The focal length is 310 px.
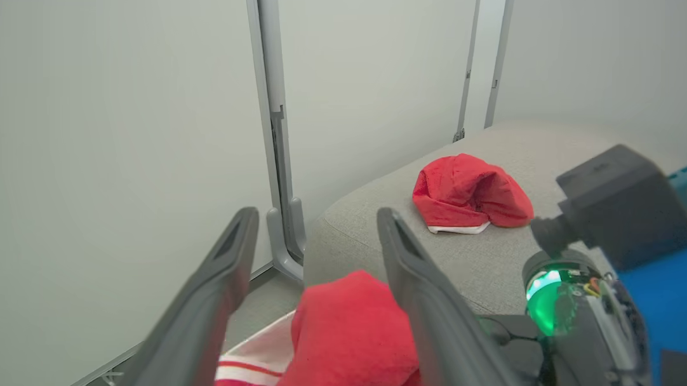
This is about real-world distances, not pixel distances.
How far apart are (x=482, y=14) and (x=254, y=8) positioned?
1.05m

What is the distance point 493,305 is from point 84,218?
2.097 feet

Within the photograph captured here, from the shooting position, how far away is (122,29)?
464 millimetres

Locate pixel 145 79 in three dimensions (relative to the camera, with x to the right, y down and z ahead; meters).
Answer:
(-0.341, -0.197, 0.508)

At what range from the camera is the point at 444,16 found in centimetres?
114.6

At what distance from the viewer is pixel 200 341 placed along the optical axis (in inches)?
2.43

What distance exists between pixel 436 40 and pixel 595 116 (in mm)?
631

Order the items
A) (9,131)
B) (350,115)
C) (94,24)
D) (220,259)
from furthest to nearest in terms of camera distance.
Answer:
(350,115)
(94,24)
(9,131)
(220,259)

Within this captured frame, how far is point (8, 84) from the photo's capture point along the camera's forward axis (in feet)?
1.25

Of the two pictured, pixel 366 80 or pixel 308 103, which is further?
pixel 366 80

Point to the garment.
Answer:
[340, 343]

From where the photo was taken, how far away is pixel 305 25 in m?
0.72

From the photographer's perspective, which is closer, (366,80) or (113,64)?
(113,64)

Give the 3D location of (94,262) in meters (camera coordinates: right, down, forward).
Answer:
(-0.447, 0.125, 0.522)

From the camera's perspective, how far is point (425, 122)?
127.9 cm

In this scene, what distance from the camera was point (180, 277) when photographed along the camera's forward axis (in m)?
0.66

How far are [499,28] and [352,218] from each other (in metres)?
1.15

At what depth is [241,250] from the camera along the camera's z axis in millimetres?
83
